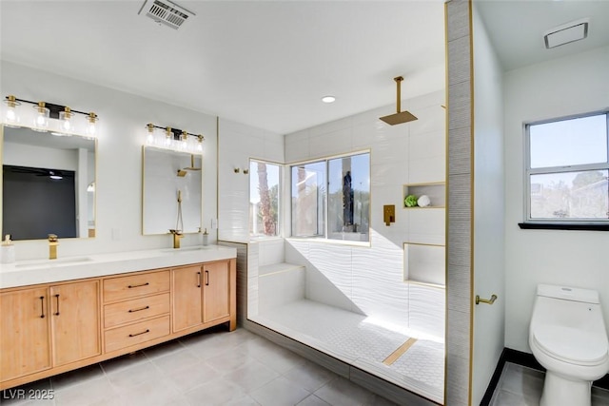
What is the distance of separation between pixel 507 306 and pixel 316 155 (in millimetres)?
2918

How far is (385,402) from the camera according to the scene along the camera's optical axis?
2.00m

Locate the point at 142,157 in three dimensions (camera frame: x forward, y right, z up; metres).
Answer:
(3.11, -1.75, 0.49)

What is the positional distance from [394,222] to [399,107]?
1306 millimetres

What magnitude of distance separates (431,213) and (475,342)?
166 cm

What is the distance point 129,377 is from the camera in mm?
2299

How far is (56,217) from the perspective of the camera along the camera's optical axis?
102 inches

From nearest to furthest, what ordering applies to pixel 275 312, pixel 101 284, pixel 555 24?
pixel 555 24, pixel 101 284, pixel 275 312

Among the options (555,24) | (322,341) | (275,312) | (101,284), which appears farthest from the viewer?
(275,312)

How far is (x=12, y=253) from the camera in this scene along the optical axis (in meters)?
2.31

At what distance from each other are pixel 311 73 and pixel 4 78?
255 centimetres

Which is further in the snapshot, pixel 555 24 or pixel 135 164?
pixel 135 164

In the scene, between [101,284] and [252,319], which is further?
[252,319]

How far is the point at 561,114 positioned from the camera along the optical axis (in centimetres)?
240

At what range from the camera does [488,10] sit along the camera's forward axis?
1.83 m

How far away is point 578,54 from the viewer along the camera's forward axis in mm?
2324

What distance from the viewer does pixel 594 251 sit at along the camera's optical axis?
2.25 metres

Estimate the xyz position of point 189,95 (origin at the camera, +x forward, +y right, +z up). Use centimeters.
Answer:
(312, -125, 117)

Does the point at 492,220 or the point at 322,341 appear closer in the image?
the point at 492,220

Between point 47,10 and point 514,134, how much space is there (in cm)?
367

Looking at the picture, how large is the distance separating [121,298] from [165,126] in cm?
190

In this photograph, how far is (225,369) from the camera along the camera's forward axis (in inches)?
96.0

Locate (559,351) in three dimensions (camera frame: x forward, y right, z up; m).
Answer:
(1.85, 1.64, -0.95)
